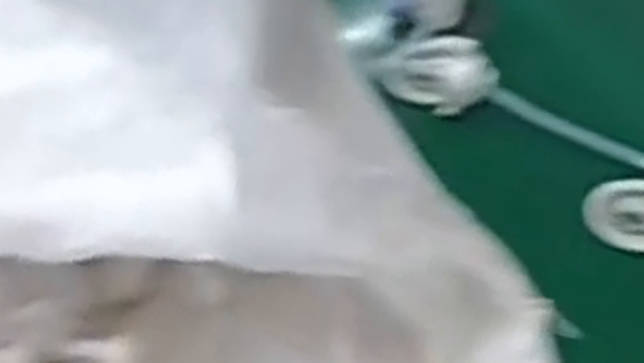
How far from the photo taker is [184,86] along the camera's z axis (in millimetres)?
382

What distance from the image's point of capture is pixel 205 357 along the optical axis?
54.8 cm

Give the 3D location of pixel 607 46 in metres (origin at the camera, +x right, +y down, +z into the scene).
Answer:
(0.247, -0.117, 1.066)

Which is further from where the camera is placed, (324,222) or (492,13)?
(492,13)

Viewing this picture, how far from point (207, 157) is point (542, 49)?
760 mm

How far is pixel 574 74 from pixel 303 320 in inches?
23.13

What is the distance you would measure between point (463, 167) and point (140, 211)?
38.5cm

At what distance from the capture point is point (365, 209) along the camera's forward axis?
0.430m

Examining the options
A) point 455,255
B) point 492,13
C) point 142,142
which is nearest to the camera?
point 142,142

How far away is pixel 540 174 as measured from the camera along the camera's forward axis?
2.265 ft

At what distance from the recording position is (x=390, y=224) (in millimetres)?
439

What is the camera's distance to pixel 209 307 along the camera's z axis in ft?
1.843

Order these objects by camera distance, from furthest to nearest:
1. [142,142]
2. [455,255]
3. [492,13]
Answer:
[492,13]
[455,255]
[142,142]

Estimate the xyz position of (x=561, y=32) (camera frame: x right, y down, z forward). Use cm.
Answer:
(21.1, -13.1, 108.6)

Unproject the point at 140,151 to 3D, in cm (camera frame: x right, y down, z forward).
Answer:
(-5.3, -0.9, 36.9)

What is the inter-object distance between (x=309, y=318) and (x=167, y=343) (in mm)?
63

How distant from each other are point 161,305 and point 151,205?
0.722 ft

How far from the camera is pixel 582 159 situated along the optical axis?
0.682 m

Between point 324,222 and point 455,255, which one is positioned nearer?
point 324,222

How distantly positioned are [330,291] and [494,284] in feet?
0.320

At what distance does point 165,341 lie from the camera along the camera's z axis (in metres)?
0.553

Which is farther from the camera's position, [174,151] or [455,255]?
[455,255]

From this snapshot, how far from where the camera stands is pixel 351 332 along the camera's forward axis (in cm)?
55.6
